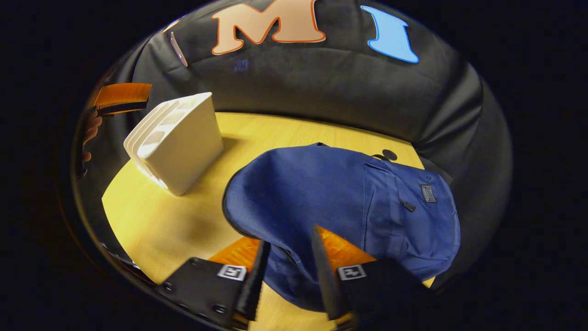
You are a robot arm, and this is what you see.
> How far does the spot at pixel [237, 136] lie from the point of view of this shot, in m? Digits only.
0.44
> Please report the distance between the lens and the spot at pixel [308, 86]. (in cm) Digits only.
39
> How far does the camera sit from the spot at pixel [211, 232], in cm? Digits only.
22
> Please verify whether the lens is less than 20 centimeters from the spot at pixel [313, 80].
no
